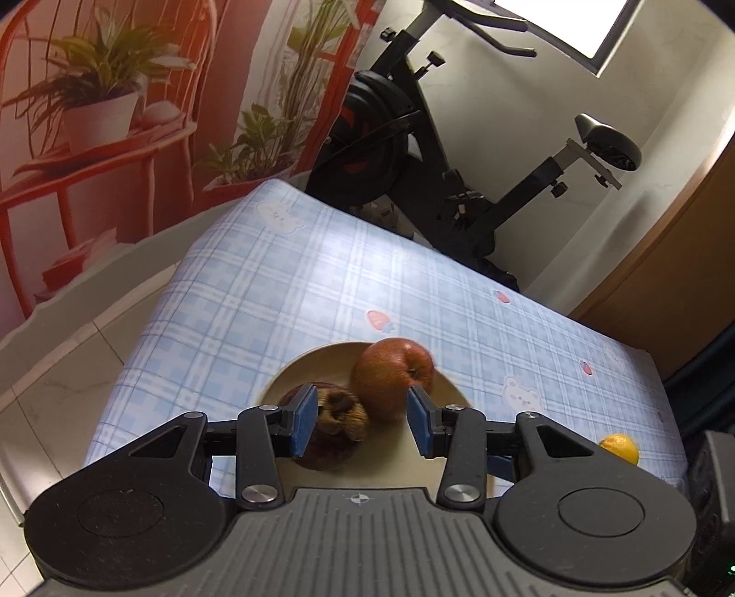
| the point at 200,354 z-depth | 0.242m. |
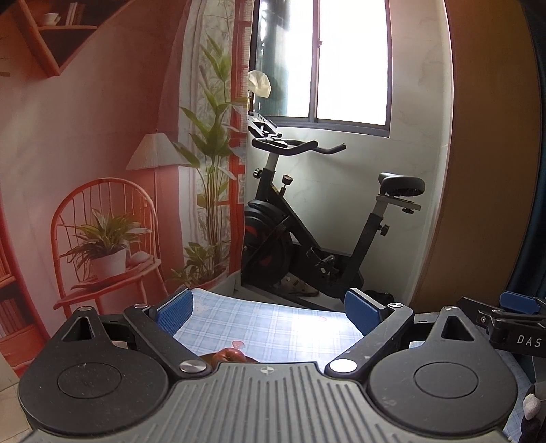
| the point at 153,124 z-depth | 0.733m. |
